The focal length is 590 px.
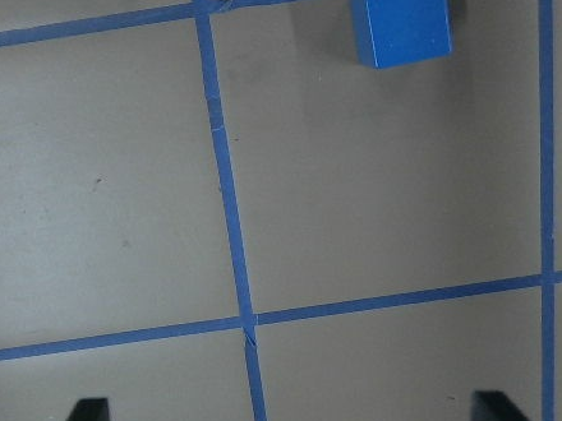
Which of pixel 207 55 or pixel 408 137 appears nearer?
pixel 207 55

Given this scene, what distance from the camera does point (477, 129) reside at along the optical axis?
0.44 meters

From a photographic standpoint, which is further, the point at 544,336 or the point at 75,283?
the point at 544,336

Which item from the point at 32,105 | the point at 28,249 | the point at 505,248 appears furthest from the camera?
the point at 505,248

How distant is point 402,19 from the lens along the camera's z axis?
14.47 inches

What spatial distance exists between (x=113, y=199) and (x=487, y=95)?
0.28 meters

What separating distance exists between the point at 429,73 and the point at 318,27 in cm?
8.6

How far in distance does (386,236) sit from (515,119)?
126mm

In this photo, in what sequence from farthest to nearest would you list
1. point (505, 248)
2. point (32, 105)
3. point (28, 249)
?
point (505, 248) → point (28, 249) → point (32, 105)

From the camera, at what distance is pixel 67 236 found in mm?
441

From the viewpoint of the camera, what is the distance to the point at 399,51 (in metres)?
0.37

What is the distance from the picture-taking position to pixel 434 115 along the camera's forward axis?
1.433ft

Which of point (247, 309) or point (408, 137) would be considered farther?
point (247, 309)

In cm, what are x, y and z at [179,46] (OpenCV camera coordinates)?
(-7.1, -11.5, 40.8)

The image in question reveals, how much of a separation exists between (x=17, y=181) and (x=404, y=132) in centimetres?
28.6

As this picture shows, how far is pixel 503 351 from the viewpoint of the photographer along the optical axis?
0.50 m

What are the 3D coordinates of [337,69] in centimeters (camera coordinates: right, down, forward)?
(4.0, -10.0, 42.2)

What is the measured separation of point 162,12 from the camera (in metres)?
0.40

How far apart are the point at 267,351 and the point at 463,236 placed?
6.98 inches

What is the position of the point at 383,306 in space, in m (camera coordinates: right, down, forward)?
(0.081, 0.076, 0.478)

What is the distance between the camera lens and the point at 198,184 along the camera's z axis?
43.8cm

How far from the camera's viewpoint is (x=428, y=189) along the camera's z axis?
0.45m

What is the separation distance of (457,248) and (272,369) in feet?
0.57
